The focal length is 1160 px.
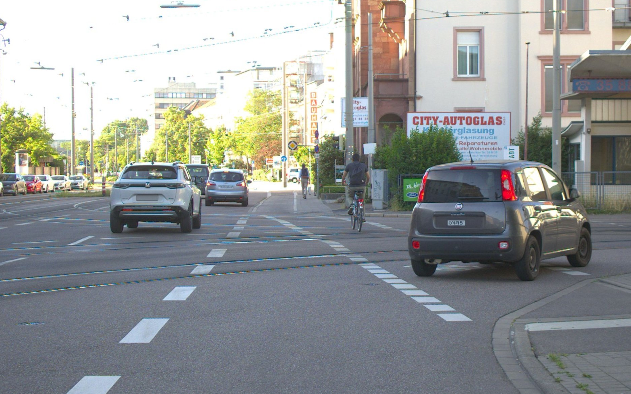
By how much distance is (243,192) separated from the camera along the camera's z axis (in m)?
49.4

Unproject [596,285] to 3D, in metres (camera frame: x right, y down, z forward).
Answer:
(3.45, 1.08, 14.25)

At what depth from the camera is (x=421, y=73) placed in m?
55.4

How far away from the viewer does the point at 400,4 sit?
57.2 meters

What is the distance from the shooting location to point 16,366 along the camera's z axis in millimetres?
8538

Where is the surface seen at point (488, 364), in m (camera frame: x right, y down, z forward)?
(1.29, 1.24, 8.64)

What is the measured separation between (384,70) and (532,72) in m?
8.94

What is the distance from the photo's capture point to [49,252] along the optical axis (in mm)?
20578

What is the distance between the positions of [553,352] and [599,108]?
39494mm

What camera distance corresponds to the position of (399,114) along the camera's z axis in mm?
60961

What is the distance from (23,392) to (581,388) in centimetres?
364

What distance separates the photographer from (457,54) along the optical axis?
55.4 m

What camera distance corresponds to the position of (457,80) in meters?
55.4

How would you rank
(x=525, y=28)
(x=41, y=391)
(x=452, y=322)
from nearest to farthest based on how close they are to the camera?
(x=41, y=391) < (x=452, y=322) < (x=525, y=28)

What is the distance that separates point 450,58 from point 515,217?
4223 cm

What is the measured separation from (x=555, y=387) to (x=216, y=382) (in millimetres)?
2294

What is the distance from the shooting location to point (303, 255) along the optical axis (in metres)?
19.2

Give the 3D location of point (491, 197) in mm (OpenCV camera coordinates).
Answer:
(2145, 2, 14153)

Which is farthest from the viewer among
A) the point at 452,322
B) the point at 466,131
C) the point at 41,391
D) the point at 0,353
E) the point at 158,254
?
the point at 466,131

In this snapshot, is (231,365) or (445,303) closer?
(231,365)

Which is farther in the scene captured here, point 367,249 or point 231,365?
point 367,249

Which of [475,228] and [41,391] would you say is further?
[475,228]

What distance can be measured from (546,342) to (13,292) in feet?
22.4
